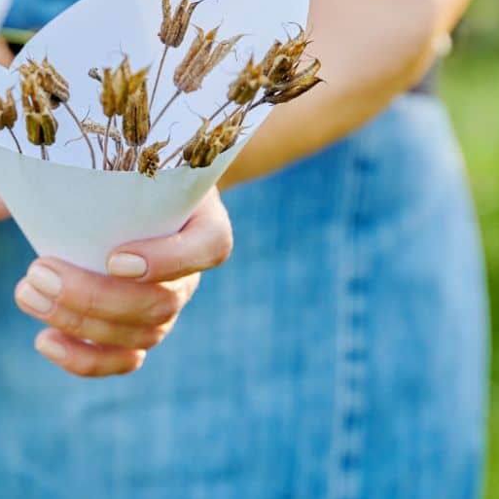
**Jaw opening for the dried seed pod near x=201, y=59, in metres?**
0.016 m

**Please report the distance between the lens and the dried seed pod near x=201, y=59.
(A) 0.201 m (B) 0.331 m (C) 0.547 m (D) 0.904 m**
D

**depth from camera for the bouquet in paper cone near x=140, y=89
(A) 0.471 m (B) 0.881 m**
B

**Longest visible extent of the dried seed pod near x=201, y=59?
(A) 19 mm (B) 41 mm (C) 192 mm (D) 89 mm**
B

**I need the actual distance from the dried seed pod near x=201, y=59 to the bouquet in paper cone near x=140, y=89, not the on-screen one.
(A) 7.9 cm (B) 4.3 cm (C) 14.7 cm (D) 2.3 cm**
B

